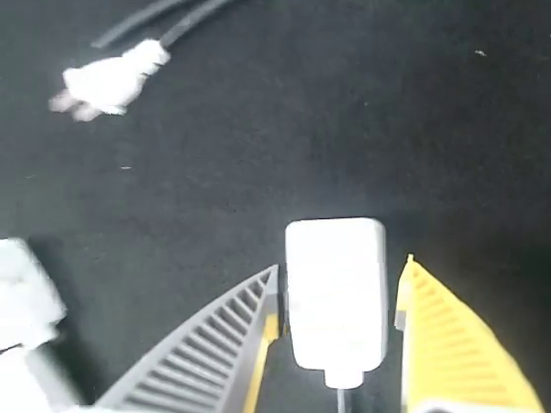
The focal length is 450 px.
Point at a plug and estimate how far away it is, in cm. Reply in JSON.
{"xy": [104, 86], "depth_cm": 21.2}
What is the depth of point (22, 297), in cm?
20.5
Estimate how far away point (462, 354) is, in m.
0.091
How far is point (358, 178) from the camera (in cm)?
16.6
